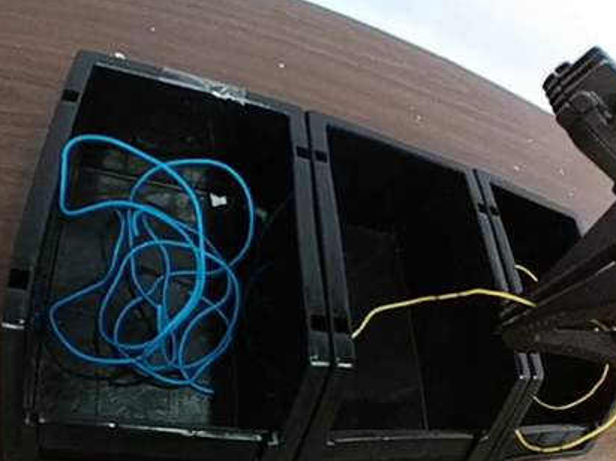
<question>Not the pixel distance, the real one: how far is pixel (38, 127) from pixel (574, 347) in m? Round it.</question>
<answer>0.31</answer>
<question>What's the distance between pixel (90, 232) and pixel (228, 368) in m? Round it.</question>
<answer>0.10</answer>
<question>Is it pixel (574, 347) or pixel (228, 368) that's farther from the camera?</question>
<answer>pixel (228, 368)</answer>
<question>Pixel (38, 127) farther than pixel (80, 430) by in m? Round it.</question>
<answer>0.11</answer>
